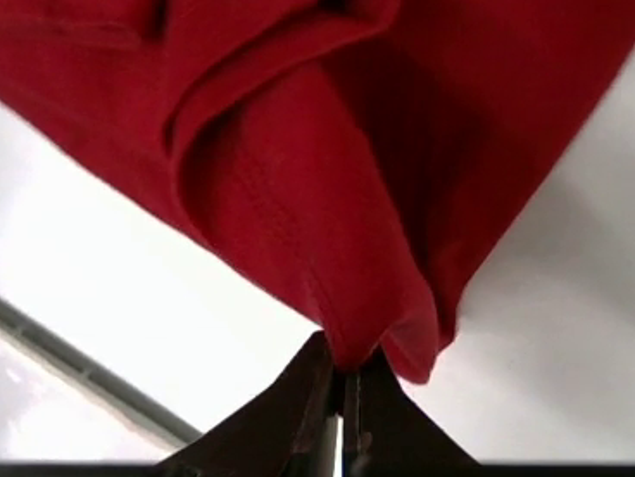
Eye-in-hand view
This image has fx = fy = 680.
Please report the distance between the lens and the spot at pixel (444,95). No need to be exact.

The depth is 21 cm.

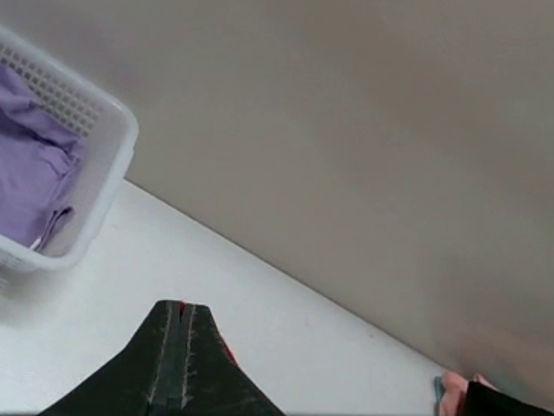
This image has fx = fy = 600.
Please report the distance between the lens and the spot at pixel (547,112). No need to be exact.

The depth is 69 cm.

